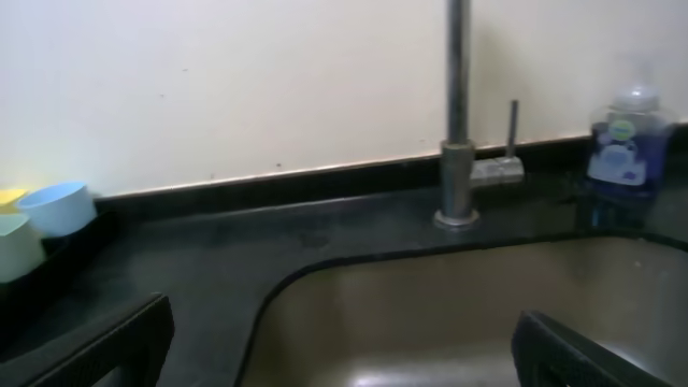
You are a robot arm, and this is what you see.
In which direction and by how much should the end effector translate sideways to align with the tall chrome tap near x=458, y=108 in cm? Format: JSON Count right as positive.
Answer: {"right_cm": 11.3}
If the gripper were to line up with the blue soap bottle near x=630, y=140, would it shift left or right? Format: JSON
Answer: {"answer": "right"}
depth from camera for the tall chrome tap near x=458, y=108
In cm, please. Format: JSON
Answer: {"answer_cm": 36.0}
What advance is still needed to bring the fingertips level with the blue soap bottle near x=630, y=140 in cm? Format: JSON
Answer: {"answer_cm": 31.2}
